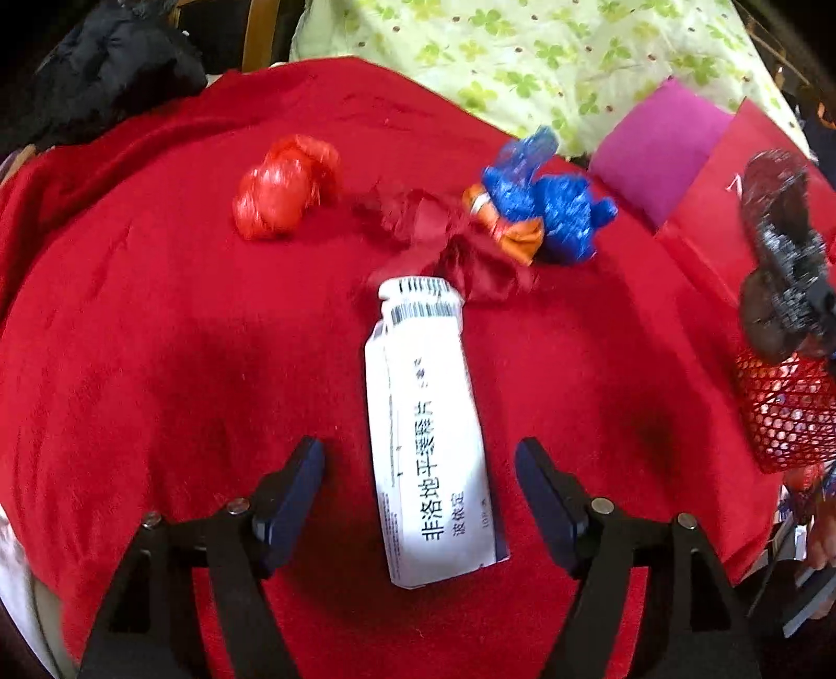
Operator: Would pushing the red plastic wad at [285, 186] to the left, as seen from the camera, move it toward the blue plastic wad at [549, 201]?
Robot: no
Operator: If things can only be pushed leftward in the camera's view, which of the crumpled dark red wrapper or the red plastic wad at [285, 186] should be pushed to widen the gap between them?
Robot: the red plastic wad
